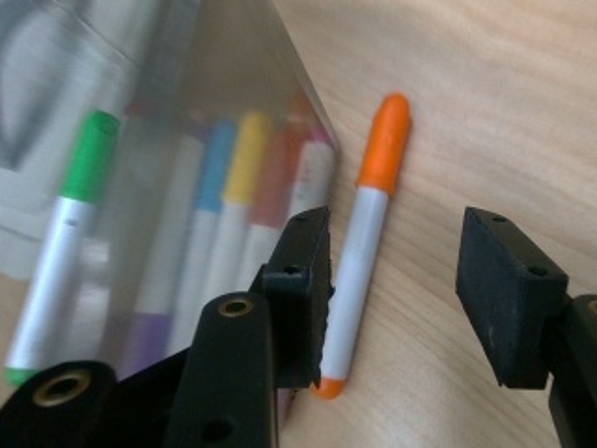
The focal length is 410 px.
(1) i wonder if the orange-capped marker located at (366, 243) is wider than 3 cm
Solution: No
